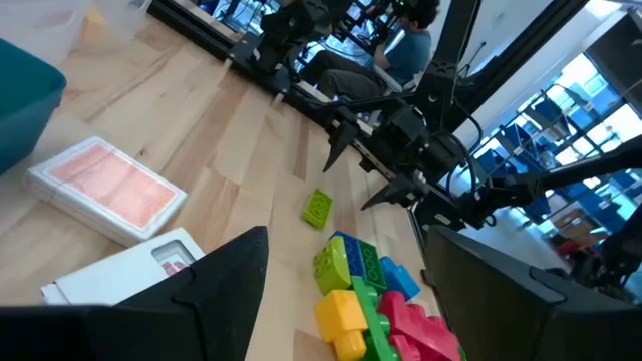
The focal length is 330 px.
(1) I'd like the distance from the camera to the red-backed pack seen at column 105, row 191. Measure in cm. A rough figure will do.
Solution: 25 cm
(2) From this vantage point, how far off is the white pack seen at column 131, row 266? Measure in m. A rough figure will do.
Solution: 0.22 m
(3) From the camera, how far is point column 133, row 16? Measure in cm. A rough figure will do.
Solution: 41 cm
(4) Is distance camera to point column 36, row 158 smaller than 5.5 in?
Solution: no
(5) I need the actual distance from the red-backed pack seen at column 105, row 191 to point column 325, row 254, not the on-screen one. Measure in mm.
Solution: 211 mm
